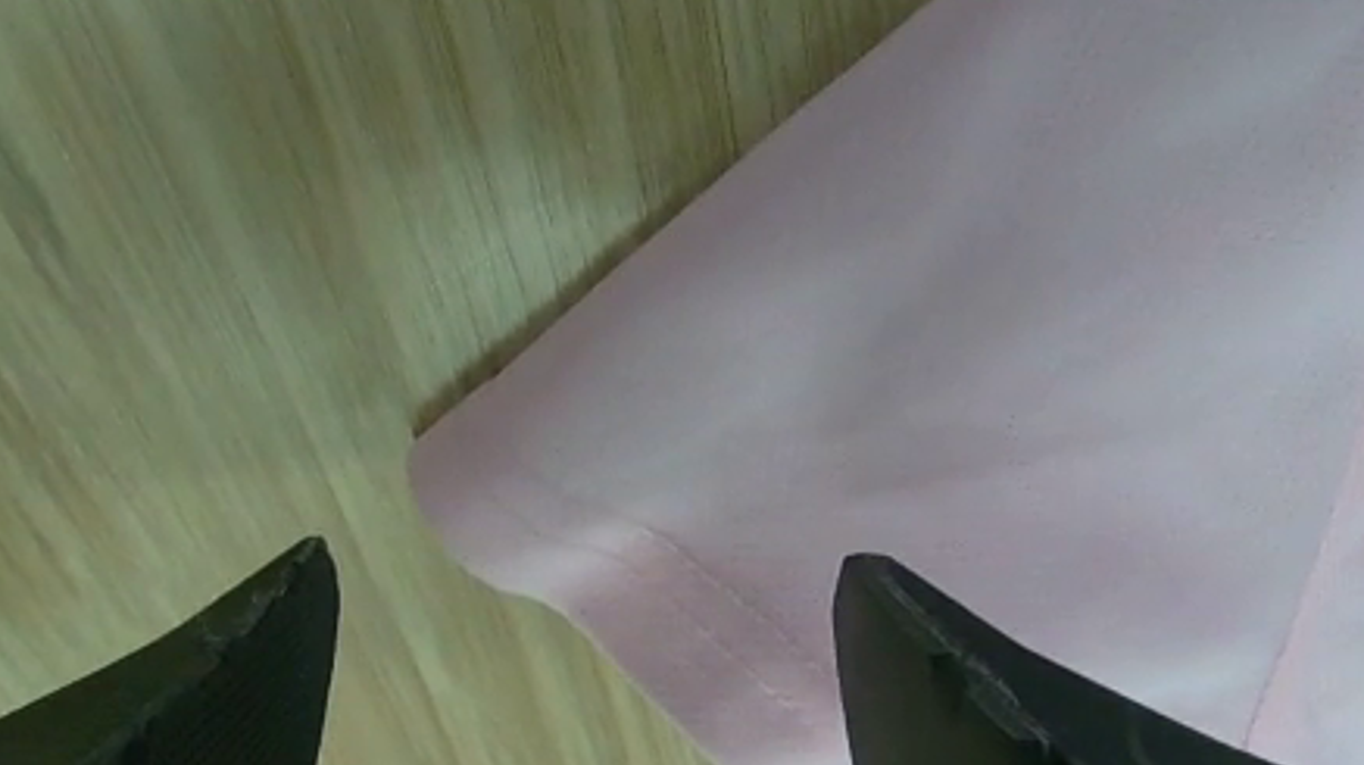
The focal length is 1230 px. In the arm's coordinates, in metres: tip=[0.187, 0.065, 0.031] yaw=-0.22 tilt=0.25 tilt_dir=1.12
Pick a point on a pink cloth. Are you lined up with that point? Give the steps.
Pink cloth: at (1168, 301)
Spot straight below the gripper: (585, 470)
Offset right in the image: about 0.073 m
Offset up in the image: about 0.027 m
Image right, in the arm's axes = (cos(yaw), sin(yaw)) = (cos(-0.22), sin(-0.22)) = (0.976, -0.218)
Image up, in the arm's axes = (-sin(yaw), cos(yaw)) = (0.218, 0.976)
Move = offset right * image right + offset up * image up = 0.073 * (0.976, -0.218) + 0.027 * (0.218, 0.976) = (0.077, 0.010) m
New position = tip + move = (0.187, 0.065) + (0.077, 0.010) = (0.264, 0.075) m
Distance to move = sqrt(0.077^2 + 0.010^2) = 0.078 m
Lined up (within 0.02 m)? 0.078 >= 0.02, so no
